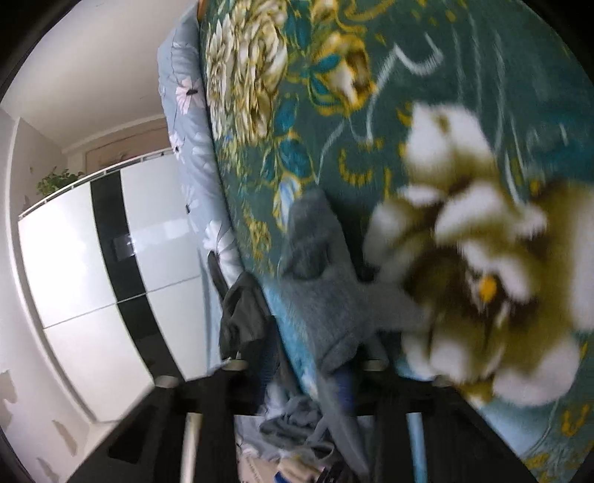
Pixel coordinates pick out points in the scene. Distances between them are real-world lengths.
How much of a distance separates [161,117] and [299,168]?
136.47 inches

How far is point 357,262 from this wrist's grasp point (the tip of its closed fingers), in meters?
0.06

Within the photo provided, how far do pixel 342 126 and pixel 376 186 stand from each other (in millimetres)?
47

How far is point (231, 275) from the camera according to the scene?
0.52 m

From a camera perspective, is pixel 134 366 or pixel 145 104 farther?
pixel 145 104

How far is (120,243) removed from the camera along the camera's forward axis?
50.58 inches

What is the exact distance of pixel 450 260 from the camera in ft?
0.31

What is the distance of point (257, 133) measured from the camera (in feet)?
0.79

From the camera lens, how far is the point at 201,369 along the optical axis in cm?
162.7

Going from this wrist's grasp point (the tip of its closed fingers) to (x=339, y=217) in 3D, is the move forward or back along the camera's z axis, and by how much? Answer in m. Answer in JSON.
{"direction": "forward", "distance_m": 0.034}

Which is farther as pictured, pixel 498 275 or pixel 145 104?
pixel 145 104

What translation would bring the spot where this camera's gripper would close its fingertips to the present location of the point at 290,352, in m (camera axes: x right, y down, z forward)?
(-0.024, 0.139, 0.293)

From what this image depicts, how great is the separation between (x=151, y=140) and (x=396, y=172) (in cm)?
345.0

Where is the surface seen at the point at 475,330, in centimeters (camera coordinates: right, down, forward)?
(8.7, 3.4, 8.7)

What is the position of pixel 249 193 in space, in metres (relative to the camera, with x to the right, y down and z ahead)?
(-0.081, -0.106, 0.338)

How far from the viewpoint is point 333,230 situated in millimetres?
141

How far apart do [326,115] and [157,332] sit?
1.86m

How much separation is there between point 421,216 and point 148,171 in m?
1.85

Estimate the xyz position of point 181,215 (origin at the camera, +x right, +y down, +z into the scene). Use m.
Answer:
(-0.887, -0.348, 1.503)

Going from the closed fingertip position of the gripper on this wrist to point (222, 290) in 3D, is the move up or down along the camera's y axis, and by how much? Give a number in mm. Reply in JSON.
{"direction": "down", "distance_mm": 38}

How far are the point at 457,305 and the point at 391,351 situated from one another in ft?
0.24

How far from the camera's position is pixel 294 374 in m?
0.45

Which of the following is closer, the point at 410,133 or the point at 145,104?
the point at 410,133

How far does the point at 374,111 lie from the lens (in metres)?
0.10

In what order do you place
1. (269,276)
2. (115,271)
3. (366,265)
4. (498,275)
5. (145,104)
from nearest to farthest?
(498,275)
(366,265)
(269,276)
(115,271)
(145,104)

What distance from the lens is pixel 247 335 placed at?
556 mm

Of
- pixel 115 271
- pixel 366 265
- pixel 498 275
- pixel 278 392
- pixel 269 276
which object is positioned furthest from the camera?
pixel 115 271
